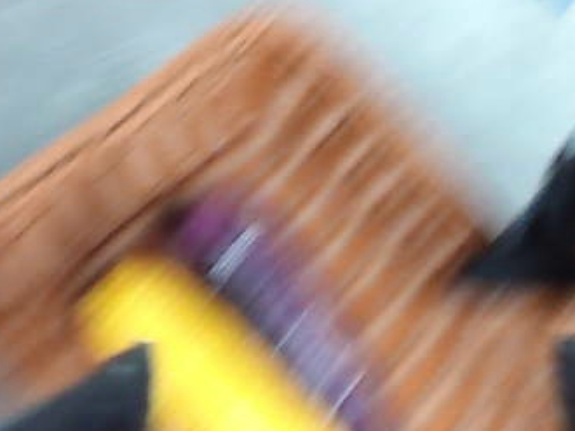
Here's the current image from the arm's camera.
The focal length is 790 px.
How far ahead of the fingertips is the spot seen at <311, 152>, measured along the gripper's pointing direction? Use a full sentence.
To be level with the spot seen at <311, 152>, the gripper must still advance 36.7 cm.
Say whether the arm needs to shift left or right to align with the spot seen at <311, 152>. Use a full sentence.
To line up with the spot seen at <311, 152>, the gripper must shift left.
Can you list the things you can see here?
A ridged brown surface or container, a yellow object, a purple object, dark gripper fingers, a pale grey background
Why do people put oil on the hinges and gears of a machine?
Oil reduces friction, so the moving parts run smoothly and wear out more slowly.
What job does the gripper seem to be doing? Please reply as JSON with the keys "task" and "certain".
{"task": "possibly picking up or placing a colourful object at a brown ridged surface or container", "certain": false}
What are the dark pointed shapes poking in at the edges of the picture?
Probably the gripper's fingers
